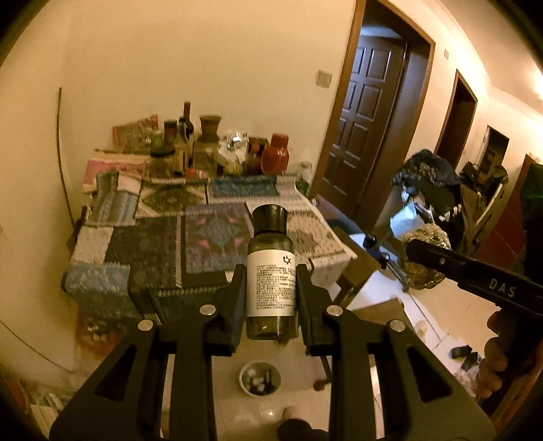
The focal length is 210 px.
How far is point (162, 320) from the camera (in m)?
0.427
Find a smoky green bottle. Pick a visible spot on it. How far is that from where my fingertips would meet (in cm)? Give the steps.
Where the fingertips would meet: pixel (271, 273), depth: about 13.1 cm
Smoky green bottle: pixel (270, 311), depth: about 10.0 cm
Forward = object depth - fingertip depth = 10.0 - 13.1 = -3.1 cm
Right of the fingertips: about -0.1 cm
Down from the fingertips: about 1.3 cm
Total distance = sqrt(forward^2 + right^2 + down^2) = sqrt((-3.1)^2 + (-0.1)^2 + 1.3^2) = 3.4 cm
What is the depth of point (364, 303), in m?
1.254
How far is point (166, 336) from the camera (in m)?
0.069
